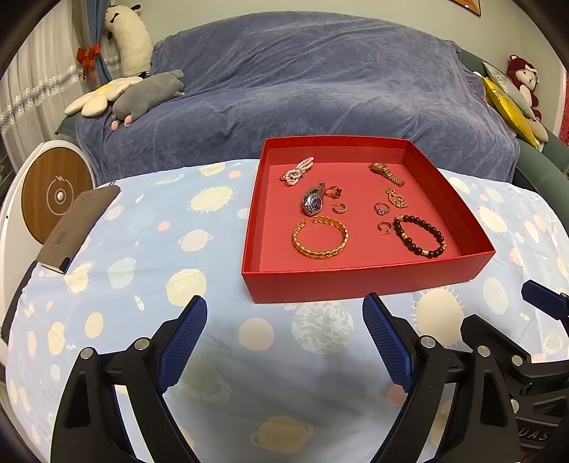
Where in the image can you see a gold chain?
[397, 199]

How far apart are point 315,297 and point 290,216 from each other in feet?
0.371

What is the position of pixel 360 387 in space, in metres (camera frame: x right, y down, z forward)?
(0.057, 0.113, 0.134)

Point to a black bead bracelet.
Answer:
[420,235]

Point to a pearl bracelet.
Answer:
(297, 171)

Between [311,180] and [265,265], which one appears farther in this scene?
[311,180]

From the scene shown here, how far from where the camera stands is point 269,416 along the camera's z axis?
0.405 ft

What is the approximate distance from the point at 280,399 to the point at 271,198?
0.232m

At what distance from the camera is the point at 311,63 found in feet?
2.672

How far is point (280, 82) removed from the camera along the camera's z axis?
83.7 centimetres

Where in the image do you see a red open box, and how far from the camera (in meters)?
[356, 283], 0.165 meters

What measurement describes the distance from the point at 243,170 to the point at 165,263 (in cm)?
19.7

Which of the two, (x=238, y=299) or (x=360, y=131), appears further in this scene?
(x=360, y=131)

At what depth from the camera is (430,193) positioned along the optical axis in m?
0.263

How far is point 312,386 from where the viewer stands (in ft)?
0.455

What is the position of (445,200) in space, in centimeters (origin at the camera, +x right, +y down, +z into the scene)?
(20.5, -5.0, 22.8)

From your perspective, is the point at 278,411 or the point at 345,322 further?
the point at 345,322

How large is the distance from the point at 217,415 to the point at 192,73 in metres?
1.473

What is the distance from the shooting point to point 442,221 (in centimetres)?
23.7

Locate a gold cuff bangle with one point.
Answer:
(320,237)

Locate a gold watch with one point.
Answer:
(386, 173)

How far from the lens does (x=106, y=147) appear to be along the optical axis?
0.721 meters

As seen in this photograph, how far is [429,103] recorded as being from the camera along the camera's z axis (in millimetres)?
676
